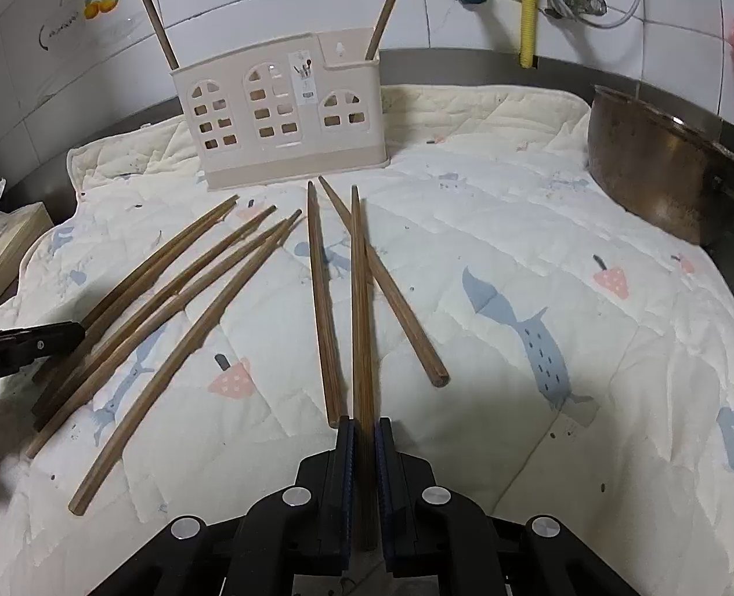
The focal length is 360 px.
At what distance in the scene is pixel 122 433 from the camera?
0.132m

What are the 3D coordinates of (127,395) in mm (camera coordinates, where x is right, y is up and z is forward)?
(-126, -48, 152)

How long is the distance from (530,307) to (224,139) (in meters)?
0.306

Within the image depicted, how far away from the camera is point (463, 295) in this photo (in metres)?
0.180

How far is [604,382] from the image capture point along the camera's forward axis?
0.129 metres

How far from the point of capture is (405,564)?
0.055m

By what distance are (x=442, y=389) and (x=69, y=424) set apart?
0.659 feet

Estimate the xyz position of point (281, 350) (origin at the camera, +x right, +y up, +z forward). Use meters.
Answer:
(-0.041, -0.025, 0.166)

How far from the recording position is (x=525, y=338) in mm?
154

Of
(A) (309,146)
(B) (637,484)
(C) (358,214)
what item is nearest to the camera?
(B) (637,484)

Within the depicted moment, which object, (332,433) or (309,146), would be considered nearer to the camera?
(332,433)

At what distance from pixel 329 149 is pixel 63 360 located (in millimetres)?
283

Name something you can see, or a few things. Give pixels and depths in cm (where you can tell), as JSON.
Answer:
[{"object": "chopstick", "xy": [360, 315], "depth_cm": 17.0}, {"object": "metal pot", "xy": [661, 171]}]

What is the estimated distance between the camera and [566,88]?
1.167ft

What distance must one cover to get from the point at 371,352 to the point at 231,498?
0.085 m

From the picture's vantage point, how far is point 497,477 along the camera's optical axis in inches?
4.26

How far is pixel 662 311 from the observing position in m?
0.156

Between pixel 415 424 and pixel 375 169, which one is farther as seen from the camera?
pixel 375 169
